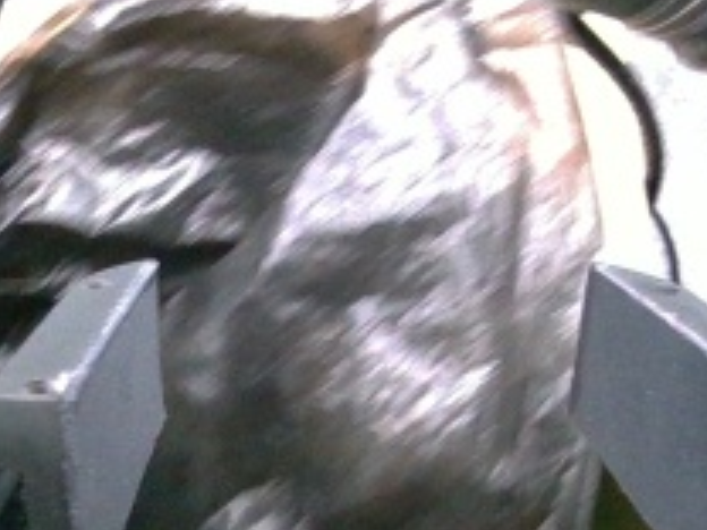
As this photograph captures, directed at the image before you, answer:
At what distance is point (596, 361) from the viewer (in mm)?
114

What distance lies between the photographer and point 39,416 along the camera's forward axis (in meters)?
0.070

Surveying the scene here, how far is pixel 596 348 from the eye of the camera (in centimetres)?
11.4

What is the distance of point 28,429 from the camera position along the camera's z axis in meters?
0.071

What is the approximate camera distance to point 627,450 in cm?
9.9
